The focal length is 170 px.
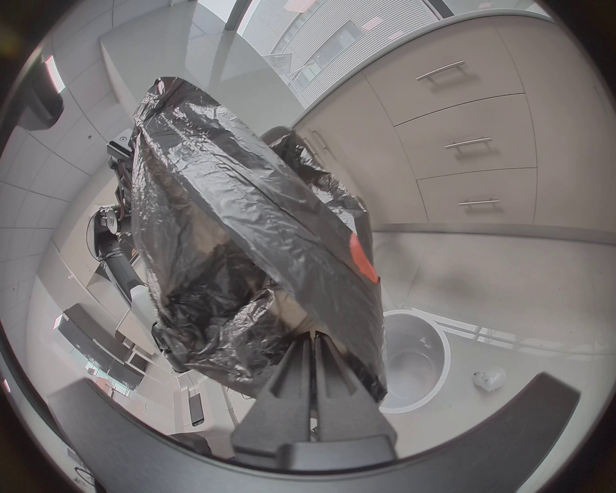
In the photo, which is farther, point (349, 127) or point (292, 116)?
point (292, 116)

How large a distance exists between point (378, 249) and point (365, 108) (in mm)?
703

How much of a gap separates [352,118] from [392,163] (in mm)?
235

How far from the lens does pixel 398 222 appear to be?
30.94 inches

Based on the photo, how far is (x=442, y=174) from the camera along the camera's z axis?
464mm

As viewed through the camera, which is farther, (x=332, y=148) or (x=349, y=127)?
(x=332, y=148)

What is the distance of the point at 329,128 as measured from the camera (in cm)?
62.0

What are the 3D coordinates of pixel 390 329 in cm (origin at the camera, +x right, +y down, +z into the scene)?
(22.1, 22.0, 38.9)

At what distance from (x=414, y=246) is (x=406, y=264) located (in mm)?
120

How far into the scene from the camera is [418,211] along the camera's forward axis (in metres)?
0.652

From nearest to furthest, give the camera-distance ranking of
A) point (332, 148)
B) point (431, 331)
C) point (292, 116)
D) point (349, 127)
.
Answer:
point (431, 331), point (349, 127), point (332, 148), point (292, 116)

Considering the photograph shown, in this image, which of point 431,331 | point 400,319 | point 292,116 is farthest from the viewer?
point 292,116

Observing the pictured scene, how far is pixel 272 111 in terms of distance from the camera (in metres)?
0.991

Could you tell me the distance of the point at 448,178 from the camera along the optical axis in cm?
46.1

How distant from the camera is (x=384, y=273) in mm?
768

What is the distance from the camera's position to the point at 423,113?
358mm

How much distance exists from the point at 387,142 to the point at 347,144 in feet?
0.581

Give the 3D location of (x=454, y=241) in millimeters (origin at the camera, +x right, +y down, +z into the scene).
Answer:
(678, -23, 614)

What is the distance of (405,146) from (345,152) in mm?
268

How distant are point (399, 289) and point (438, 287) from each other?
0.527 ft

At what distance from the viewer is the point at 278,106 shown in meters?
1.012

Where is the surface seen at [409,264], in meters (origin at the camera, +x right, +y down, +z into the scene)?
(0.477, 0.085, 0.705)
